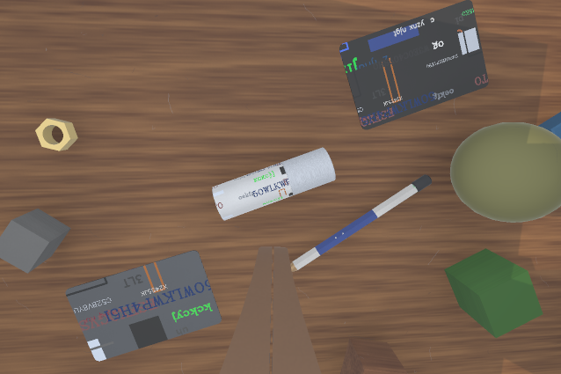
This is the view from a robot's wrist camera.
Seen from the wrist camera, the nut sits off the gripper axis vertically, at 2 centimetres up.
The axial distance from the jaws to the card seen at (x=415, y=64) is 11 centimetres.
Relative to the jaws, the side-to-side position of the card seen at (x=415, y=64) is 9 centimetres to the right.
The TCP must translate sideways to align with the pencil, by 6 centimetres to the right.
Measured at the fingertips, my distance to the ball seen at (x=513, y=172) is 13 centimetres.
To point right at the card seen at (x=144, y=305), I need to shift 8 centimetres to the left and 9 centimetres down.
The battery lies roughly 6 centimetres from the fingertips.
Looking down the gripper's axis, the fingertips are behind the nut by 7 centimetres.
